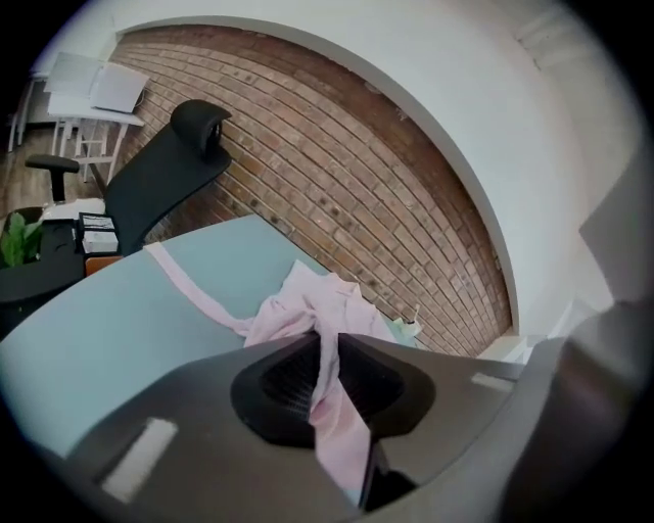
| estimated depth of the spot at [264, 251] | 16.9 in. |
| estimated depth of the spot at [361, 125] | 17.9 in. |
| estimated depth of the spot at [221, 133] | 16.8 in. |
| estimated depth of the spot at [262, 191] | 21.7 in. |
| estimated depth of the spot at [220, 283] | 9.8 in. |
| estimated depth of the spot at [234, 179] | 20.9 in. |
